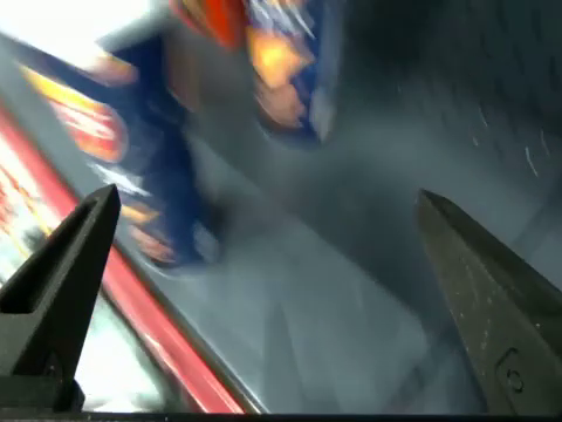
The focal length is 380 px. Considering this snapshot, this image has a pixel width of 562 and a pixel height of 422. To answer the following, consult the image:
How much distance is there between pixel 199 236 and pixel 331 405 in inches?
5.45

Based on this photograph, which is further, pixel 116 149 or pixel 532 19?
pixel 532 19

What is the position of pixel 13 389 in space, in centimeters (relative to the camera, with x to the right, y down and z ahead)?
(-4.2, 2.8, 5.6)

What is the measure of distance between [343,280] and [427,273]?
0.060 metres

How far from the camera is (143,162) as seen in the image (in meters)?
0.182

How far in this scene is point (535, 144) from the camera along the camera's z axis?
0.331m

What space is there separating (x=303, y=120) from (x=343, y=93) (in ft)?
0.304

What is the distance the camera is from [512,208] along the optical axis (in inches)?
12.59

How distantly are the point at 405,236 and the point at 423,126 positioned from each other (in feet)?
0.406

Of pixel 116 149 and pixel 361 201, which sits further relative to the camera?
pixel 361 201

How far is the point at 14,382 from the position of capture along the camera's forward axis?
5.7 cm

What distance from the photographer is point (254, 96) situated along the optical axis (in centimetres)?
41.7

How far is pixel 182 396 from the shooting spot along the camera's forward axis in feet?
0.901

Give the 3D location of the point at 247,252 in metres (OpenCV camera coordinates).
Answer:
(-0.027, 0.033, 0.306)

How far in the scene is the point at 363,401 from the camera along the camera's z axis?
24.7 cm

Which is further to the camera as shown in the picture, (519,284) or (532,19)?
(532,19)

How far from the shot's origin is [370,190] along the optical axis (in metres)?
0.333

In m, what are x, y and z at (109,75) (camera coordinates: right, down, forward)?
(-0.065, -0.051, 0.140)

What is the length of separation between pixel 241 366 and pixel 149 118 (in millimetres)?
179

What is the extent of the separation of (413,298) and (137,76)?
23.1cm

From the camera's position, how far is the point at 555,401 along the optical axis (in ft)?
0.234

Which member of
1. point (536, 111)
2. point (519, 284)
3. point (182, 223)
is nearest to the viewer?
point (519, 284)

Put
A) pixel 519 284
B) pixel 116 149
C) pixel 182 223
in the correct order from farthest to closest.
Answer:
pixel 182 223 > pixel 116 149 > pixel 519 284
